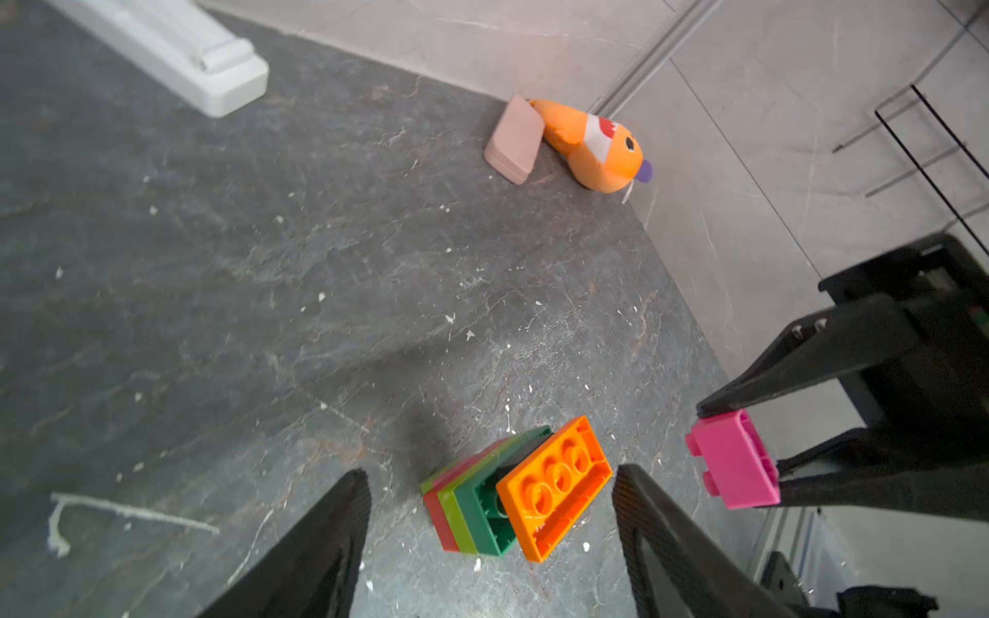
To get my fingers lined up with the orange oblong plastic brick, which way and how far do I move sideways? right 1.2 in
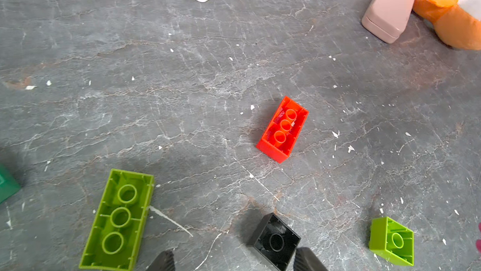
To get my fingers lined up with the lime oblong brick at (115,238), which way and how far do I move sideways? left 3.5 in
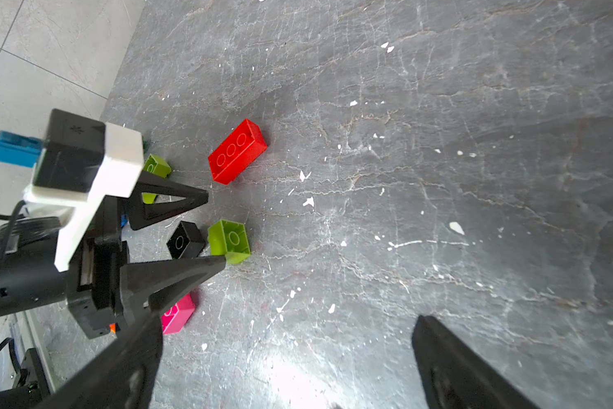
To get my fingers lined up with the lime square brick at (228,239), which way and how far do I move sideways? left 2.4 in
